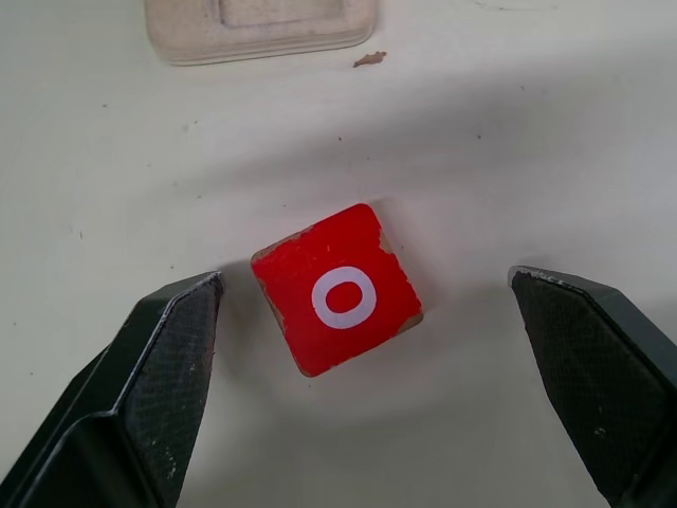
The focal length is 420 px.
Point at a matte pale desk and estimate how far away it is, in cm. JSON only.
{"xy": [507, 128], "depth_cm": 11.6}
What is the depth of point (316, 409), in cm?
10.1
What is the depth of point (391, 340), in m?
0.105
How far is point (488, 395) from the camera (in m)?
0.101
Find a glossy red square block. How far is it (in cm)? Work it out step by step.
Position in the image: (335, 290)
Edges: (307, 229), (367, 350)
Size in the image = sqrt((367 - 307)^2 + (350 - 229)^2) = 135 px
Real size: about 3.2 cm
Distance = focal length * real size / size in the image = 420 * 3.2 / 135 = 10.0 cm
